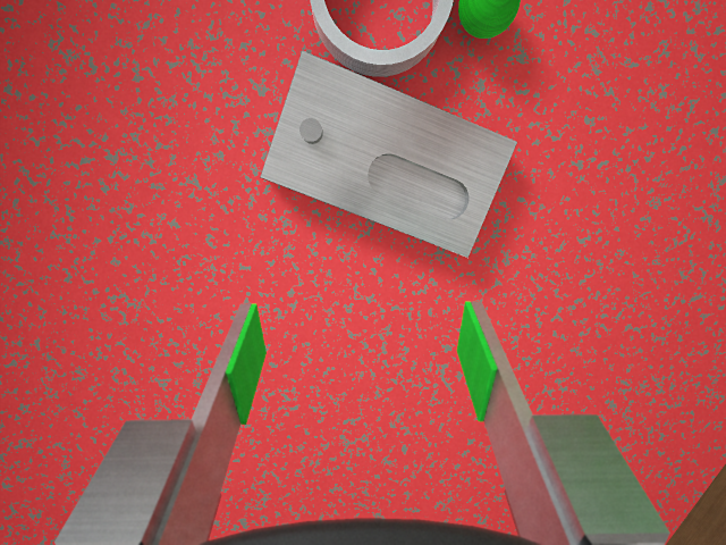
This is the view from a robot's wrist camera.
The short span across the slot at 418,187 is 1.1 in.
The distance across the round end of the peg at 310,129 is 0.6 in.
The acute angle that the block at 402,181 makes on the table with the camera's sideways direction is 21°.
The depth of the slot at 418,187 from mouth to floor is 0.3 in.
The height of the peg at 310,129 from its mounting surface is 0.4 in.
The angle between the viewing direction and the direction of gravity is 10°.
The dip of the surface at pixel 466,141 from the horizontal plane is 0°.
